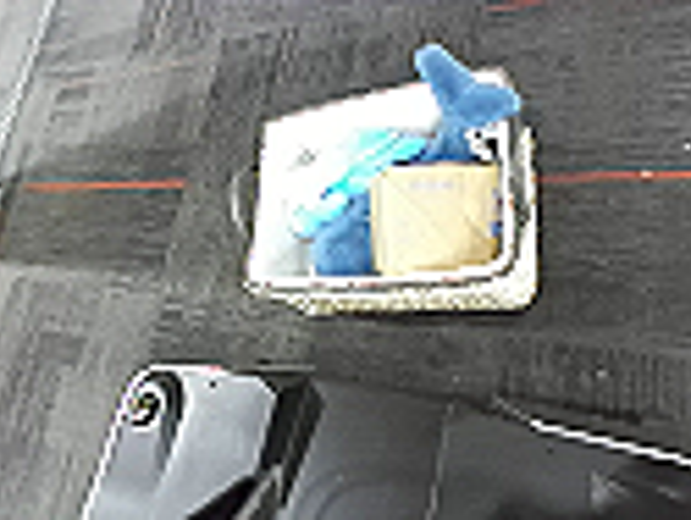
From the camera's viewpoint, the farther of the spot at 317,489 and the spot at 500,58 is the spot at 500,58.
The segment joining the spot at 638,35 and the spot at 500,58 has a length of 20.6 centimetres.
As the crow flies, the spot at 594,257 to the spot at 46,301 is 121.3 centimetres.
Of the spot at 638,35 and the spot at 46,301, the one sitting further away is the spot at 46,301.
